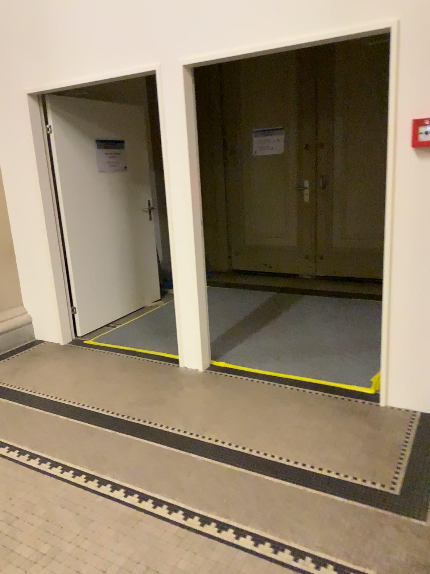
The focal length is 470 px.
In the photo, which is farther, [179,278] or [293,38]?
[179,278]

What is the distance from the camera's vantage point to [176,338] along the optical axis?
335 cm

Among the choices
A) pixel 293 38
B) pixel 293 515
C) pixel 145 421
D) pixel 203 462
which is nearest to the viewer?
pixel 293 515

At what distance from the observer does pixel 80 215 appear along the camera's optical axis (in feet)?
13.4

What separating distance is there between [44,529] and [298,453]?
1184 millimetres

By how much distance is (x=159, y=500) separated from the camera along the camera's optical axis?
6.76ft

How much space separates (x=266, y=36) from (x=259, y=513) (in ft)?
7.83

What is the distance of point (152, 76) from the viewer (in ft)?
10.4

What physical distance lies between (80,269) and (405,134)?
2830 mm

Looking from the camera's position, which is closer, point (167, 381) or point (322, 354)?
point (167, 381)

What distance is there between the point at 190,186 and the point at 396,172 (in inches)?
50.0

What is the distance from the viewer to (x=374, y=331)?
3.76m

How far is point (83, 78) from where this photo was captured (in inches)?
129

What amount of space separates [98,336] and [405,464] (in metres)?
2.74

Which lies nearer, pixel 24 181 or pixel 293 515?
pixel 293 515

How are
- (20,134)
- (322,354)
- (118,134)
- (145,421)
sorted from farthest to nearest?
(118,134), (20,134), (322,354), (145,421)

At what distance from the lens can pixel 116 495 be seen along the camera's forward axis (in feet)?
6.93

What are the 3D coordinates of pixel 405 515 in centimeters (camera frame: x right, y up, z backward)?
(76, -94, -190)

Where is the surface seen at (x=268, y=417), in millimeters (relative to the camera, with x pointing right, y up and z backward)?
(309, -770, -2680)

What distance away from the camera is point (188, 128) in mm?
2982

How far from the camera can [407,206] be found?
94.9 inches

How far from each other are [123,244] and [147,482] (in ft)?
9.21

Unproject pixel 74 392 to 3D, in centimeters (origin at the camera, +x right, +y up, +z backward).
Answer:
(-93, -74, -314)
